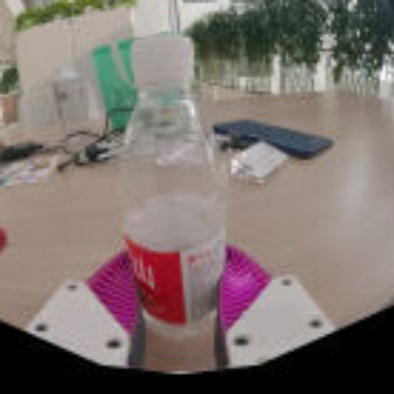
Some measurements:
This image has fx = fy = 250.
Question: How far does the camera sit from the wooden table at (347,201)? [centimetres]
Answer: 27.6

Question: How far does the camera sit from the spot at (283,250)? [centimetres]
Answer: 22.4

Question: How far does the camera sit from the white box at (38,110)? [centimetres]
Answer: 90.9

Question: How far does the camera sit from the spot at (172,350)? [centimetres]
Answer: 14.4

